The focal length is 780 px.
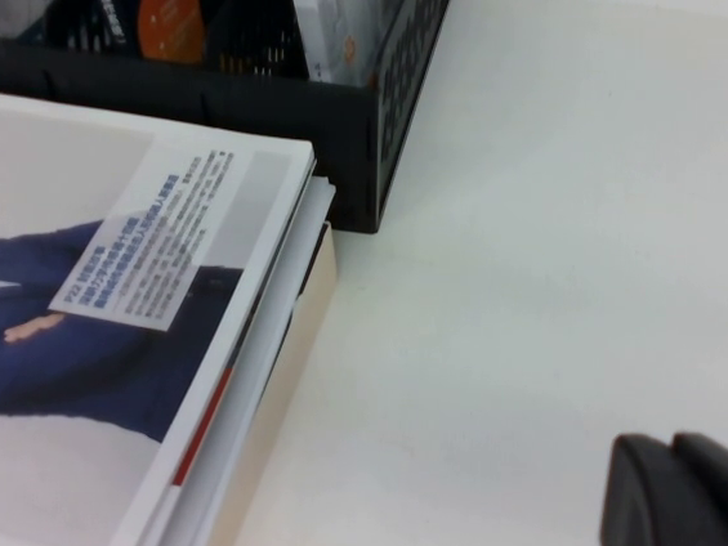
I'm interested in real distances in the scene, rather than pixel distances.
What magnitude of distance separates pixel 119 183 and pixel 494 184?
0.20 m

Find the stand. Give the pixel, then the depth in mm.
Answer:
[376, 150], 372 mm

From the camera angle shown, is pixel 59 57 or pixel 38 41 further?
pixel 38 41

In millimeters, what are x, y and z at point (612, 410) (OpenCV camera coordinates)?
(110, 61, 349)

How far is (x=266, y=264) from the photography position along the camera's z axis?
32.6 centimetres

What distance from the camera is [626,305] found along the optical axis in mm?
386

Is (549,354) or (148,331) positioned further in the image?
(549,354)

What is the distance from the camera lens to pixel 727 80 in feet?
1.65

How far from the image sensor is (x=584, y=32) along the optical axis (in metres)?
0.54

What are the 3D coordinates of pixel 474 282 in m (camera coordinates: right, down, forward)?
(0.056, 0.005, 0.396)

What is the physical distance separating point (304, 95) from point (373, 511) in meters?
0.18

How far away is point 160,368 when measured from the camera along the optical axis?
291 mm

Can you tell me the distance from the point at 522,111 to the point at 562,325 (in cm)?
16.4

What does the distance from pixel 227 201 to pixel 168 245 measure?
0.113 ft

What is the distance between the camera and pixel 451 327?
37.8 centimetres

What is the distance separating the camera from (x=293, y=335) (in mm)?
340

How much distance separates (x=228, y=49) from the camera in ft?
1.28

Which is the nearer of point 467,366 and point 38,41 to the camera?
point 467,366
